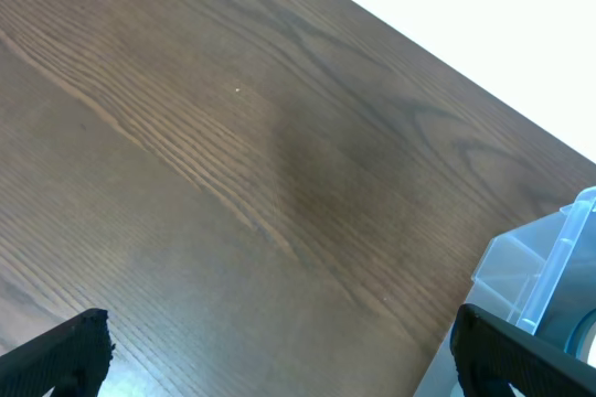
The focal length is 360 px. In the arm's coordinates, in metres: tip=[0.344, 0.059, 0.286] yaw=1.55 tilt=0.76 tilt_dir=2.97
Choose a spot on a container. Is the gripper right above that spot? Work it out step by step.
Container: at (550, 271)
Going straight down, the gripper lands at: (229, 311)
Gap right in the image ≈ 0.249 m
Gap up in the image ≈ 0.035 m
Image right, in the arm's axes = (cos(yaw), sin(yaw)) = (cos(1.55), sin(1.55)) = (0.021, 1.000)
Image up, in the arm's axes = (-sin(yaw), cos(yaw)) = (-1.000, 0.021)
Move = gap right × image right + gap up × image up = 0.249 × (0.021, 1.000) + 0.035 × (-1.000, 0.021) = (-0.030, 0.250) m
New position = tip + move = (0.344, 0.059) + (-0.030, 0.250) = (0.314, 0.309) m
Distance to move = √((-0.030)² + 0.250²) = 0.252 m
Lined up (within 0.02 m)? 0.252 ≥ 0.02, so no
